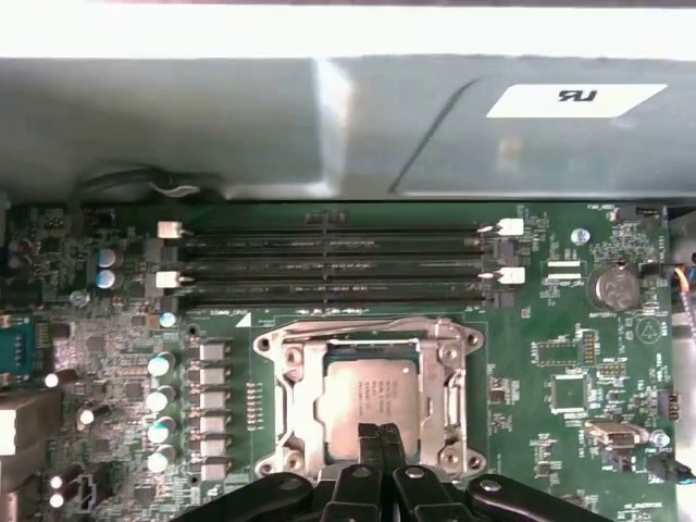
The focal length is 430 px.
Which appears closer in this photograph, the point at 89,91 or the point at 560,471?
the point at 89,91

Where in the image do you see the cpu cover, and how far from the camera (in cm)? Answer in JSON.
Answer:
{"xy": [451, 381], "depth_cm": 19.0}

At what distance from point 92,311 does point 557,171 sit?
0.653 feet

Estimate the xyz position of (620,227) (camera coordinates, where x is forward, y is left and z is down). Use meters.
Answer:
(0.202, -0.129, -0.019)

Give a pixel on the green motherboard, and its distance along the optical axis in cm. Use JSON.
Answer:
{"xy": [566, 359], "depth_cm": 19.9}

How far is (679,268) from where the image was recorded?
184 mm

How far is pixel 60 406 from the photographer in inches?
7.36

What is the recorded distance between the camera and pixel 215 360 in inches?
7.45

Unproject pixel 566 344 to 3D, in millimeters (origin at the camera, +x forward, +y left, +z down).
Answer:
(199, -102, 36)

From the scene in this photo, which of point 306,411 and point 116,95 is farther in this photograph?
point 306,411

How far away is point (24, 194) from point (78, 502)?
0.13m

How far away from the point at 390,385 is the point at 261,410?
0.193 feet

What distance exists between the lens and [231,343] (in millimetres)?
192

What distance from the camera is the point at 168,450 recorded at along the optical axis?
0.19 m

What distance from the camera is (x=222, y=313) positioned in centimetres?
19.3

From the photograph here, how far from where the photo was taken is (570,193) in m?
0.19

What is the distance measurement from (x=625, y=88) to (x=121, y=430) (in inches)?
8.52

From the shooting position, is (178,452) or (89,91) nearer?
(89,91)

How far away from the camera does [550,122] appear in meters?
0.10
